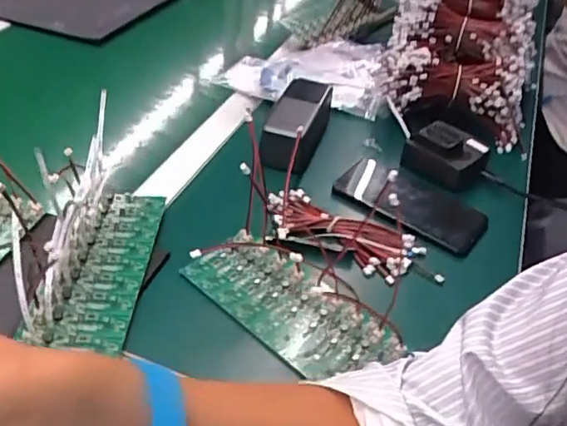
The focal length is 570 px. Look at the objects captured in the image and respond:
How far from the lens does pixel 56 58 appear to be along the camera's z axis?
95.2 centimetres

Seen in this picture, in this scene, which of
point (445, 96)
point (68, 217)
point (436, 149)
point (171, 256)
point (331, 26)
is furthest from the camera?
point (331, 26)

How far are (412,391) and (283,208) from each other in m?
0.282

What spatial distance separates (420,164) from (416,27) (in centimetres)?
21.7

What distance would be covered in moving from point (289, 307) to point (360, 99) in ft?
1.217

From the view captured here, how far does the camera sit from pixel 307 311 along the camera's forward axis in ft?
1.565

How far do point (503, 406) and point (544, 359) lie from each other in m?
0.034

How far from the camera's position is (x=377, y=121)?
0.723 meters

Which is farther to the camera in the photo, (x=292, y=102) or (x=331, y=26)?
(x=331, y=26)

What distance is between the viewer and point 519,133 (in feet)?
2.395

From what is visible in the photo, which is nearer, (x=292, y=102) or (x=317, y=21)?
(x=292, y=102)

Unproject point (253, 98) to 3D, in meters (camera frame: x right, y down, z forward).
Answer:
(-0.038, -0.146, 0.730)

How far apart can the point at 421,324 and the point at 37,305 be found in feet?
1.024

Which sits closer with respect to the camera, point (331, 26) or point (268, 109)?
point (268, 109)

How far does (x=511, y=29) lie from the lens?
0.718 m

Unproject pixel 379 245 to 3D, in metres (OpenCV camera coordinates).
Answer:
(0.090, 0.030, 0.532)

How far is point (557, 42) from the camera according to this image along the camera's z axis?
3.598 feet

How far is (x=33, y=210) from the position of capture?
53.8 centimetres

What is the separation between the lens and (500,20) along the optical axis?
748mm

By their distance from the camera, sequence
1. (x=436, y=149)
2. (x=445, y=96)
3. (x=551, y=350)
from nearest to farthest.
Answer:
1. (x=551, y=350)
2. (x=436, y=149)
3. (x=445, y=96)

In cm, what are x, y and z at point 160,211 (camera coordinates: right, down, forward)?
(-12.1, -0.1, 55.7)

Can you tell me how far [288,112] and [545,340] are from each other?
1.317 feet

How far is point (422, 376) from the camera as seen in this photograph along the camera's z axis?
312 millimetres
